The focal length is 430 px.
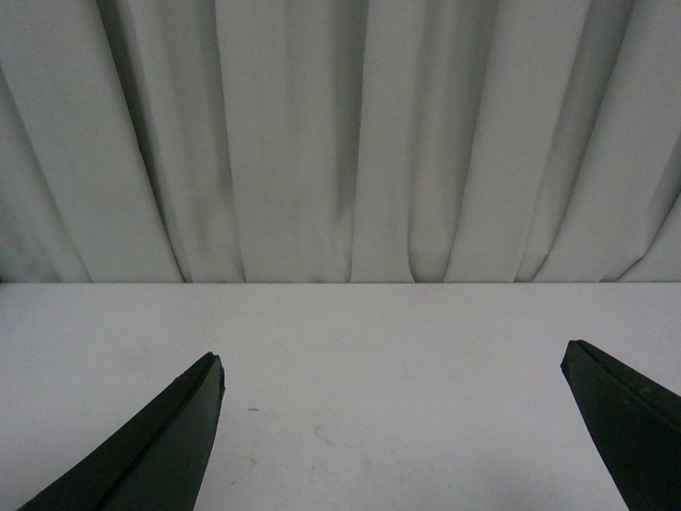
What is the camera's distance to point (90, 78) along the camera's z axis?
1.415ft

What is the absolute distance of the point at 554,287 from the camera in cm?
59.7

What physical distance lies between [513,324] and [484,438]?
18.7 centimetres

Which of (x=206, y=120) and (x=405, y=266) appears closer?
(x=206, y=120)

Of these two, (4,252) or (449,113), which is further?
(4,252)

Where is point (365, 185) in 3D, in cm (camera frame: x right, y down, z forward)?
(2.9, -8.7, 49.3)

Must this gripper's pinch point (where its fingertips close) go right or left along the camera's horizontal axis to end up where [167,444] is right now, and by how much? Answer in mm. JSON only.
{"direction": "left", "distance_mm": 41}

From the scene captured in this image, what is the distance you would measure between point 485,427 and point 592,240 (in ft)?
0.990

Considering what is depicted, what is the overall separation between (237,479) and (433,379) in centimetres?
21.7

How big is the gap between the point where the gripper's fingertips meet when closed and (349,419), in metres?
0.329

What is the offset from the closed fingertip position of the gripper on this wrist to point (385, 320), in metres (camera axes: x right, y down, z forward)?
(0.049, 0.054, 0.435)

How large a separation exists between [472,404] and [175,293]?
0.414 m

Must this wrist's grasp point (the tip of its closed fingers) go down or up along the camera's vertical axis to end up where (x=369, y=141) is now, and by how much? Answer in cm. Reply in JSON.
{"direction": "up", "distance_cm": 15.2}

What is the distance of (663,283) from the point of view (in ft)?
1.989

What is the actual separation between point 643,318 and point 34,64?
2.478 feet

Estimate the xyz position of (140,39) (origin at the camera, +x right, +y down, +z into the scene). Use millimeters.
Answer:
(-195, -216, 410)

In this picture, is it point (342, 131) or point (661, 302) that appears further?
point (661, 302)

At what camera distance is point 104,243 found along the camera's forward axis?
0.566 meters

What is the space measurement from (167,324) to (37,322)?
0.170 m

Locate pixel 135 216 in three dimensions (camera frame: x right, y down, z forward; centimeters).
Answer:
(-26.2, -5.6, 53.9)

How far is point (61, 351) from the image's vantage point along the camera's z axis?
49.1 centimetres

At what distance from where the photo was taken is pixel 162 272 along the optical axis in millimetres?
603

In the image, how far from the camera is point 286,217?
20.99 inches

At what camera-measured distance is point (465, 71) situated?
44.2cm

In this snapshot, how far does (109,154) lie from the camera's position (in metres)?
0.483
